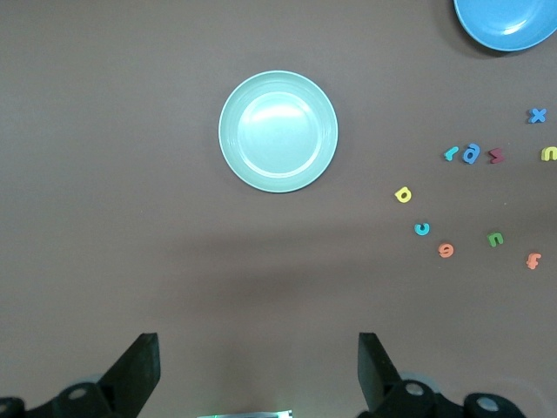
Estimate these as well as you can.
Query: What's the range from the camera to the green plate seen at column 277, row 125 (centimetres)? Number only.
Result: 57.5
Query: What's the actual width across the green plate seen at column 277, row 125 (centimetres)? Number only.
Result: 19.5
